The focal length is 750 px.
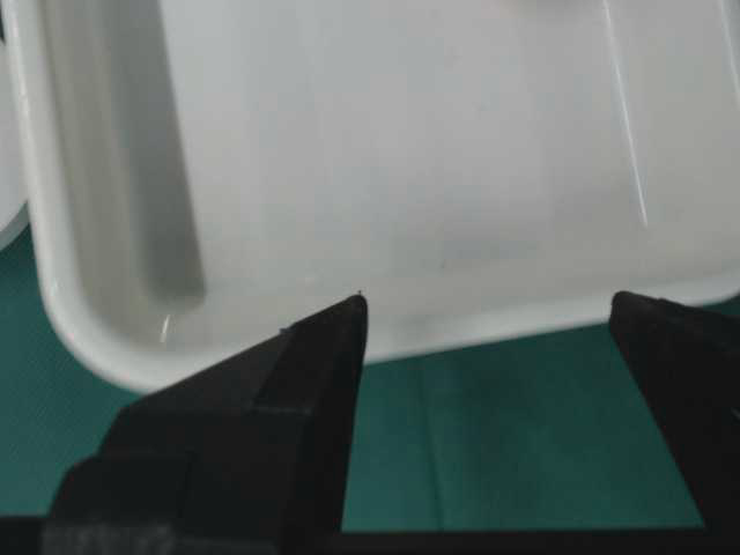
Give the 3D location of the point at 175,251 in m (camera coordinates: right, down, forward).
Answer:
(-0.058, -0.011, 0.228)

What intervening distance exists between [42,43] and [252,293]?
91 mm

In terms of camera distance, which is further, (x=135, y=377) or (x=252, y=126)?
(x=252, y=126)

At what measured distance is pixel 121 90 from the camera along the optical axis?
22.6 centimetres

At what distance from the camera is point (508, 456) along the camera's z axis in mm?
254

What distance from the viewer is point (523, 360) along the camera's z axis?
10.16 inches

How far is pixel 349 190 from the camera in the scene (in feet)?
0.81

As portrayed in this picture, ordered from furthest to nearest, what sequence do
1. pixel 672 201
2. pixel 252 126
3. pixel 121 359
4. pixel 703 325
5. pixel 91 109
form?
pixel 672 201 > pixel 252 126 > pixel 91 109 > pixel 121 359 > pixel 703 325

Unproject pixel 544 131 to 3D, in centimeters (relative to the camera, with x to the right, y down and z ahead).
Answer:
(6.3, -5.6, 26.6)

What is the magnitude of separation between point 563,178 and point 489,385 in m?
0.08

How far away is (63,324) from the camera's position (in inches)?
7.07

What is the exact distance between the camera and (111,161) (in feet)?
0.72

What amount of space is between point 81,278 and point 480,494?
145 mm

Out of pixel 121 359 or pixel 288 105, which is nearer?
pixel 121 359

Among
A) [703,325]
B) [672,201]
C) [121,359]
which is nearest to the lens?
[703,325]

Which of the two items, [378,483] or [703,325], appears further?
[378,483]

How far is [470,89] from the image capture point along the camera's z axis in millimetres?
261

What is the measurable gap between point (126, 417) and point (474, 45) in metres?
0.21

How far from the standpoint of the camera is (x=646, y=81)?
0.27 meters

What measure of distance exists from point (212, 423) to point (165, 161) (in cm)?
16.0

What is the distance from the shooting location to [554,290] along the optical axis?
9.08 inches

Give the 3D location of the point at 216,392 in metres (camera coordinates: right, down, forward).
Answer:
(-0.019, 0.013, 0.095)

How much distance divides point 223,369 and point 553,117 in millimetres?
198
